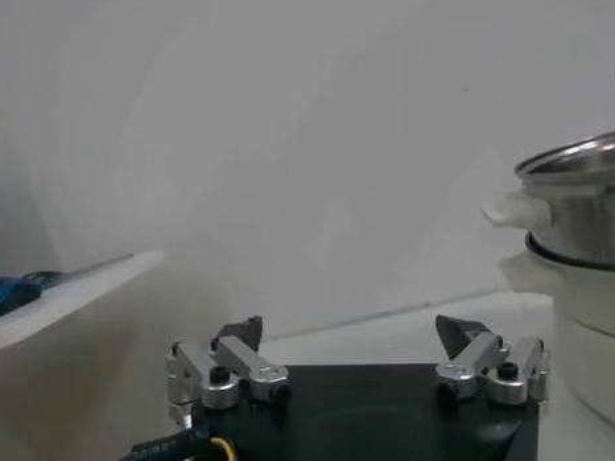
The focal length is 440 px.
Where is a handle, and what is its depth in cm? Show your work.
Location: (517, 212)
Opposite edges: (482, 210), (549, 210)
Size in pixels = 549 − 482 = 67 px
Physical size ≈ 5.8 cm
Depth = focal length × physical size ÷ size in pixels = 440 × 5.8 ÷ 67 = 38.1 cm
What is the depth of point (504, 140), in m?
0.670
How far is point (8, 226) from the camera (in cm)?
80.6
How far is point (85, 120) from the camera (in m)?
0.751
